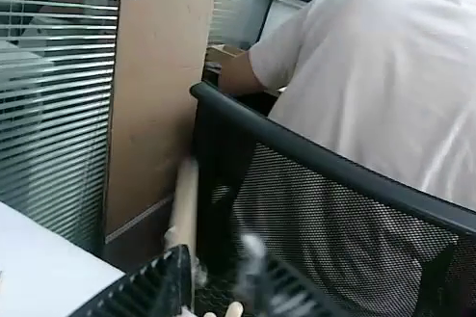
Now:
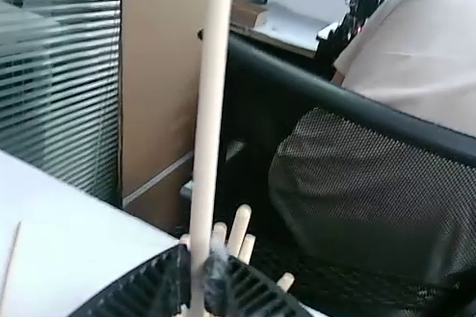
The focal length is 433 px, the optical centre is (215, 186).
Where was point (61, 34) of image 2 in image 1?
[54, 73]
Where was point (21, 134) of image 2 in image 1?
[8, 169]
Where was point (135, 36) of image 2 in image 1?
[127, 78]
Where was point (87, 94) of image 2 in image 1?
[76, 132]
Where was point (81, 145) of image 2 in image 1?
[67, 181]
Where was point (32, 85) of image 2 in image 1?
[22, 122]
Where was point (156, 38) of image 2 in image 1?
[148, 80]
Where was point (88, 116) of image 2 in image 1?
[76, 152]
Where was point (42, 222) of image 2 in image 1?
[25, 270]
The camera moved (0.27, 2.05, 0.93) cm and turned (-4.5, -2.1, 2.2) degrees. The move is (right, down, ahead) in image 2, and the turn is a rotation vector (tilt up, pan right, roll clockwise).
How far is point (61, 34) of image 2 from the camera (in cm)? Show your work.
Match in image 1: (54, 73)
Lens distortion: small
Corrected for the turn = (54, 73) rotated by (4.5, 2.1, -2.2) degrees = (63, 44)
Shift in y = 44 - 34 = 10 px
Pixels from centre = 44 - 186 = -142 px
Depth = (focal length × move down - pixels from centre × move ahead) / shift = (433 × 2.05 - (-142) × 0.93) / 10 = (887.65 - (-132.06)) / 10 = 1019.71 / 10 = 102.0 cm
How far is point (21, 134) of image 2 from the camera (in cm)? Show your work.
Match in image 1: (8, 169)
Lens distortion: small
Corrected for the turn = (8, 169) rotated by (4.5, 2.1, -2.2) degrees = (25, 143)
Shift in y = 143 - 134 = 9 px, too small to triangulate
Depth ≈ 103.5 cm
